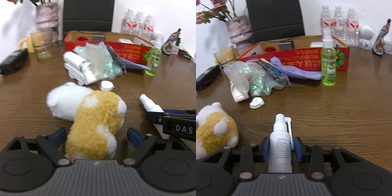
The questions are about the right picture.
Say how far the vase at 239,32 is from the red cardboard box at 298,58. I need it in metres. approximately 0.417 m
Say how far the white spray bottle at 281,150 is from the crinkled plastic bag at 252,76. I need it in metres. approximately 0.165 m
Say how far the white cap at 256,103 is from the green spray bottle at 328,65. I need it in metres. approximately 0.164 m
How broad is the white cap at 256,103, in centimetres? approximately 3.1 cm
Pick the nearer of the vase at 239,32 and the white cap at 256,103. the white cap
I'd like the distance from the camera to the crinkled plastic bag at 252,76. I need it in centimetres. approximately 23.1 cm
